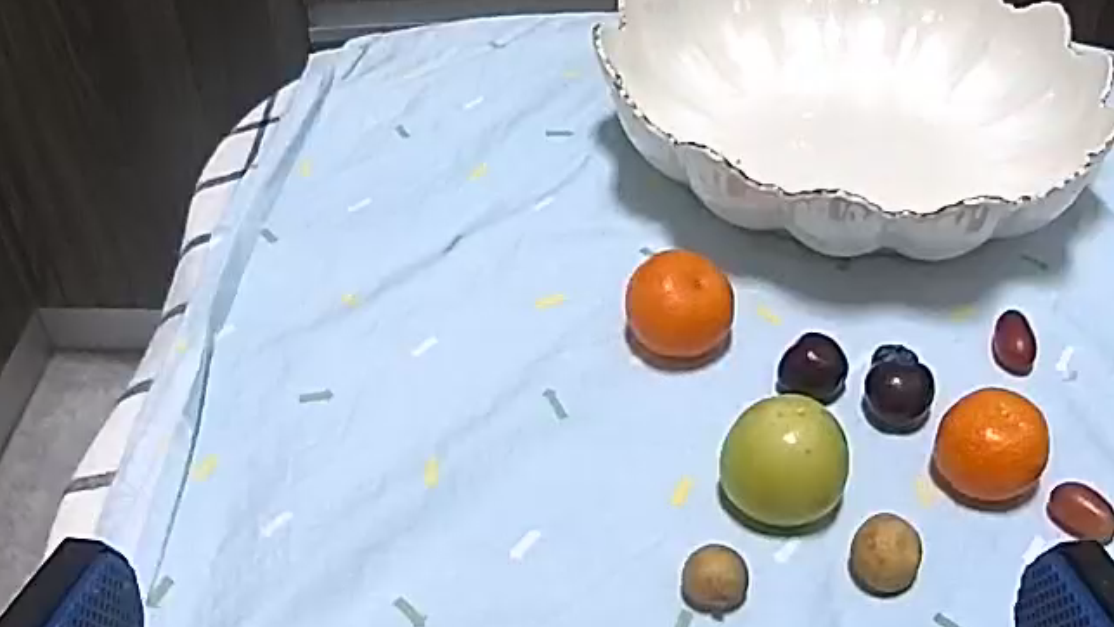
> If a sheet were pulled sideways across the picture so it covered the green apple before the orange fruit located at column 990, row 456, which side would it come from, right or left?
Left.
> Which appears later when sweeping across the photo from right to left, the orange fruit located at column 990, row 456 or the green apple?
The green apple.
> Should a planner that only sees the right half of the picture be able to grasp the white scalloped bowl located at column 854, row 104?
Yes.
